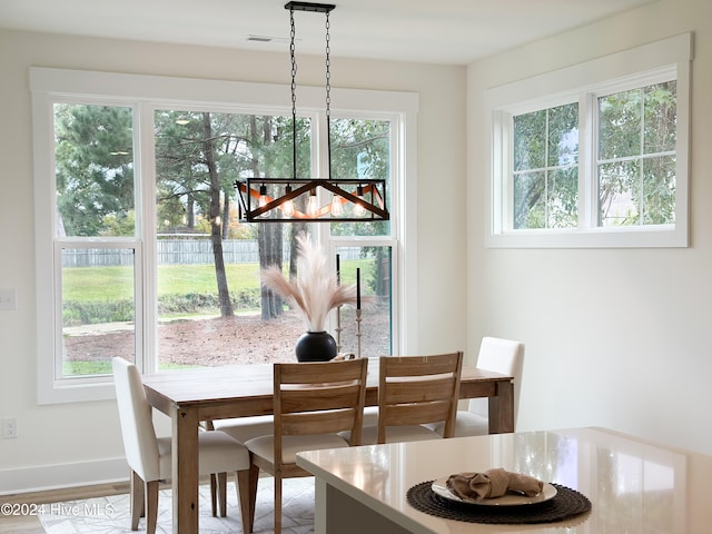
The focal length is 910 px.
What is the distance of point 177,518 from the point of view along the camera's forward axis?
3.85 meters

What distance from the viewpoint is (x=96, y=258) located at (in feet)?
17.4

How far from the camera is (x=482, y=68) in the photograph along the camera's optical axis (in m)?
5.96

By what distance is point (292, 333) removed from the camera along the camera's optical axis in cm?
584

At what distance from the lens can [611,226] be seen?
4980 mm

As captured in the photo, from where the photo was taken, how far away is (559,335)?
5309 millimetres

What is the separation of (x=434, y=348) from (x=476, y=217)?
3.06 feet

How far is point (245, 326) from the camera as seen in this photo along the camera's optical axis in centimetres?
574

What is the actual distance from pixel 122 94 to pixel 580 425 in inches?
127

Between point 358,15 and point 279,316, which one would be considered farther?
point 279,316

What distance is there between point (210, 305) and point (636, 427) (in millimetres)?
2614

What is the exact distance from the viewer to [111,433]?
532 cm

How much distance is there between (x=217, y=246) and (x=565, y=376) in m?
2.25

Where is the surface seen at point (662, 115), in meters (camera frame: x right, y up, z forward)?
(1.56, 0.77, 4.62)

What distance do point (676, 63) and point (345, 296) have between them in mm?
1986

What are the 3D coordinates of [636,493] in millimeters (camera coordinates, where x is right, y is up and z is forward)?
(589, -475, 1899)

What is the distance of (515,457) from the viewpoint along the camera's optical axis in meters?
2.25

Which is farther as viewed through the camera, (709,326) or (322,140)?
(322,140)

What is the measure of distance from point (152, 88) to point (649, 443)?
151 inches

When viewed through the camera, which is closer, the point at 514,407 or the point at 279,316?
the point at 514,407

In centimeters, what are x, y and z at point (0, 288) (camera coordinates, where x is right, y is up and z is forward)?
(-197, -12, 501)
